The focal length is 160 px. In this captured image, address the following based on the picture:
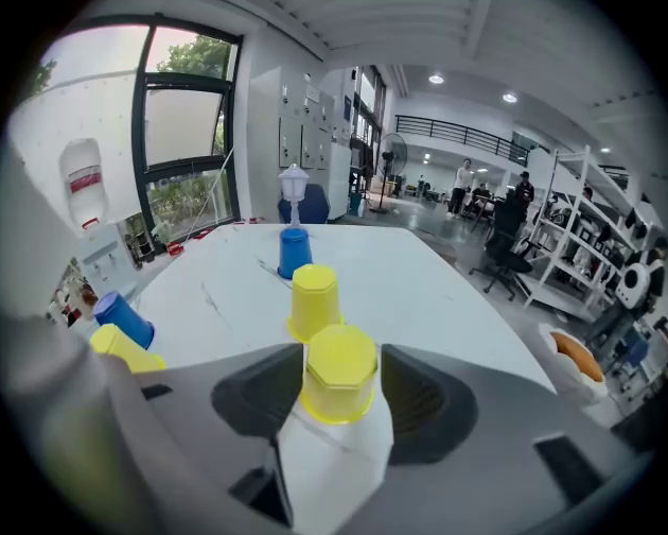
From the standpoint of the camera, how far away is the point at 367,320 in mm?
217

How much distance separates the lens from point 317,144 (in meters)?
1.473

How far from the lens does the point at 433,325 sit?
20.7 cm

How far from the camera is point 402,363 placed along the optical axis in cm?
8.1

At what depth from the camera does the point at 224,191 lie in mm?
1531

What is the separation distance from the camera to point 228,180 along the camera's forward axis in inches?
57.19

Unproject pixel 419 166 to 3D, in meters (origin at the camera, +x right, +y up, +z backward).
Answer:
(2.783, 3.342, -4.335)

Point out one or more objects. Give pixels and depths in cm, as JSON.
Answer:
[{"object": "yellow cup", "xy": [339, 369], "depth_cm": 10.0}]

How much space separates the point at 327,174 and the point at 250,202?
3.149 feet

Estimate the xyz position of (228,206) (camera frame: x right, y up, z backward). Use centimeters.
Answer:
(-124.6, 71.3, -163.2)

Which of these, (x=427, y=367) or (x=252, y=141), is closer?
(x=427, y=367)

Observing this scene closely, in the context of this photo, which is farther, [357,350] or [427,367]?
[357,350]

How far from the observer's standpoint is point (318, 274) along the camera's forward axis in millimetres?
170

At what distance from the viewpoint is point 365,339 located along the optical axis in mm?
112

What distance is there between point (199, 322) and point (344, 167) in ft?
8.003

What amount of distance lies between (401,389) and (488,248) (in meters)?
2.317

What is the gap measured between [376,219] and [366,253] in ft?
7.975

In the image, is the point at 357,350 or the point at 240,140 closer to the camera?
the point at 357,350
